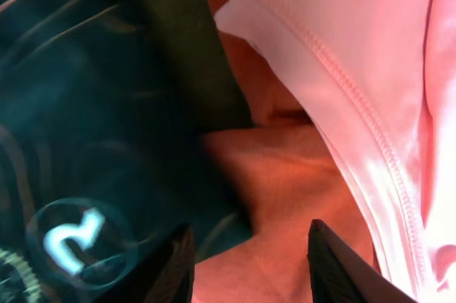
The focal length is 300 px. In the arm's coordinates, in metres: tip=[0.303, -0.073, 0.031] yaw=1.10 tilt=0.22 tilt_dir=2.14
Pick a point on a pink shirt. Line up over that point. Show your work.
Pink shirt: pixel (404, 52)
Where the gripper would land: (240, 200)
Offset right in the picture ≈ 0.065 m
Offset up in the picture ≈ 0.060 m
Picture right, in the arm's axes = (cos(yaw), sin(yaw)) = (cos(1.10), sin(1.10)) = (0.454, 0.891)
Picture up, in the arm's axes = (-sin(yaw), cos(yaw)) = (-0.891, 0.454)
Move = offset right × picture right + offset up × picture up = 0.065 × (0.454, 0.891) + 0.060 × (-0.891, 0.454) = (-0.024, 0.085) m
Goal = tip + move = (0.303, -0.073) + (-0.024, 0.085) = (0.279, 0.012) m
Length of the move = √((-0.024)² + 0.085²) = 0.088 m
Already lined up (within 0.02 m)? 0.088 ≥ 0.02, so no
